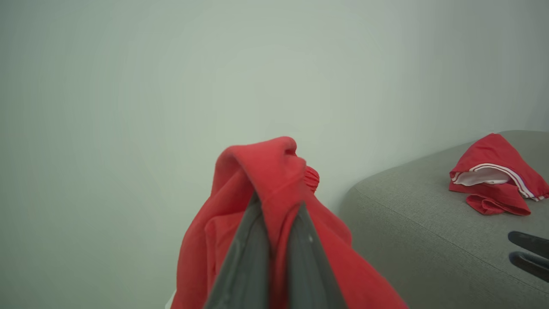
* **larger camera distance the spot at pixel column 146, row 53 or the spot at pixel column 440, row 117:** The spot at pixel column 440, row 117.
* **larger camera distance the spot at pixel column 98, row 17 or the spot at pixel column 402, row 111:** The spot at pixel column 402, row 111.
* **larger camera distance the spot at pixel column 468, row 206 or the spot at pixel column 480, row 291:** The spot at pixel column 468, row 206.
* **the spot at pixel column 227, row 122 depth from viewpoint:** 53.8 cm.
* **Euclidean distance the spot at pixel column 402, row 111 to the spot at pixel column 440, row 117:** 22.5 cm.
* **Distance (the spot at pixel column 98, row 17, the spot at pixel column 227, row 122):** 33.1 cm.
